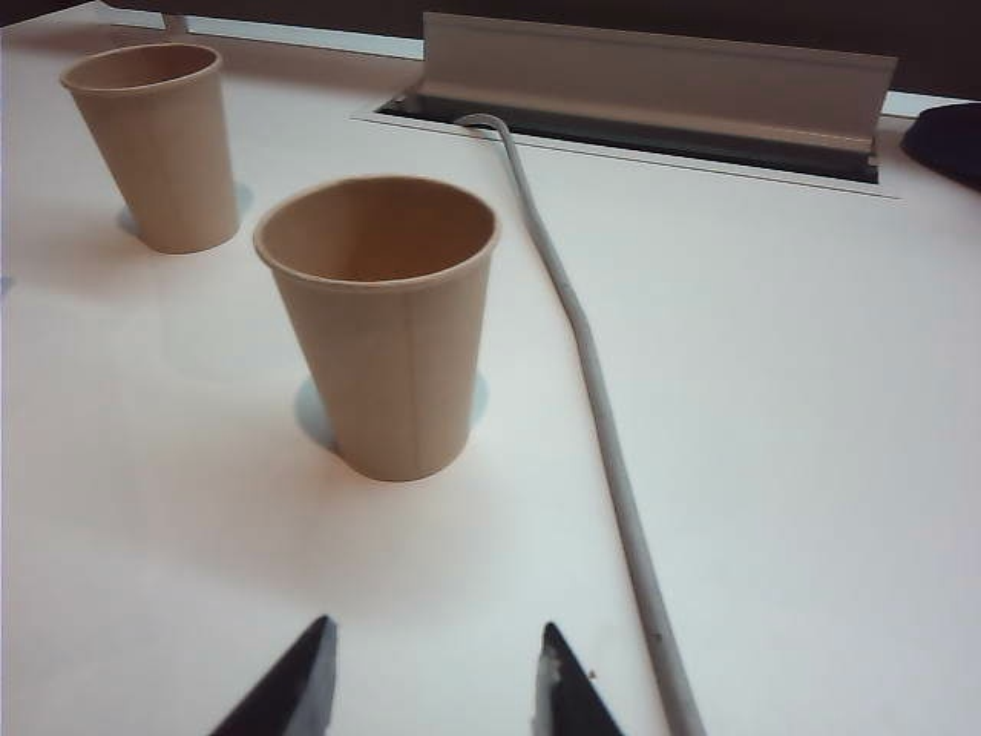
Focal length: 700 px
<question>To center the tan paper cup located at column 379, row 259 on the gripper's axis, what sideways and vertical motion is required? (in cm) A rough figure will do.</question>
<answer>Left by 4 cm and down by 2 cm</answer>
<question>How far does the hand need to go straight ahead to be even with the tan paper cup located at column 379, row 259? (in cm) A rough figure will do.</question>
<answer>Approx. 18 cm</answer>
